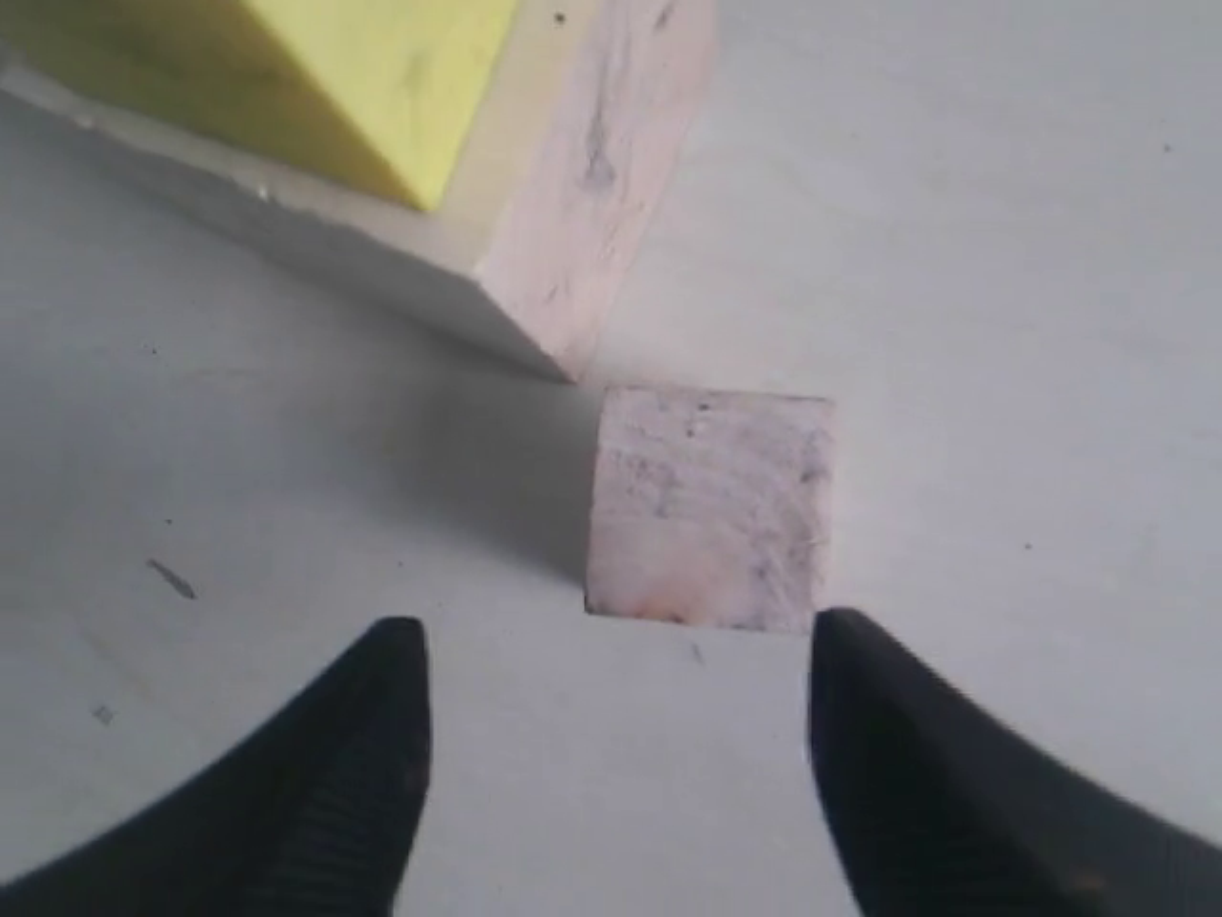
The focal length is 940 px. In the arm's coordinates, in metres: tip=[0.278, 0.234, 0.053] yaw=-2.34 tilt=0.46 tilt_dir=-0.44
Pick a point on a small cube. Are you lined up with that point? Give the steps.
Small cube: at (711, 509)
Going straight down, the gripper lands at: (646, 643)
Gap right in the image ≈ 0.011 m
Gap up in the image ≈ 0.022 m
Image right, in the arm's axes = (cos(yaw), sin(yaw)) = (cos(-2.34), sin(-2.34)) = (-0.696, -0.718)
Image up, in the arm's axes = (-sin(yaw), cos(yaw)) = (0.718, -0.696)
Move = gap right × image right + gap up × image up = 0.011 × (-0.696, -0.718) + 0.022 × (0.718, -0.696) = (0.008, -0.023) m
Target = tip + move = (0.278, 0.234) + (0.008, -0.023) = (0.286, 0.211) m
Distance to move = √(0.008² + (-0.023)²) = 0.024 m
Lined up (within 0.02 m)? 0.024 ≥ 0.02, so no
